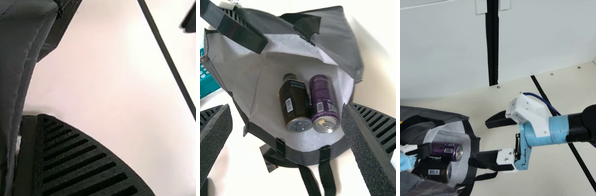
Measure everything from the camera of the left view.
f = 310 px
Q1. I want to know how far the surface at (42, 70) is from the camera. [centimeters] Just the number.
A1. 41.7

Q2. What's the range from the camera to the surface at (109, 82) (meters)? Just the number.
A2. 0.488

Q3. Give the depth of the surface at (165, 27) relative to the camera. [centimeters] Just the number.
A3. 60.9

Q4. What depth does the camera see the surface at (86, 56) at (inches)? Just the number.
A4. 18.6

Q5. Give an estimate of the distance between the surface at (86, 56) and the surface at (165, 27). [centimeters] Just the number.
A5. 20.8

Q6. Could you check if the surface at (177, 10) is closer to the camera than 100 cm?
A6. Yes.

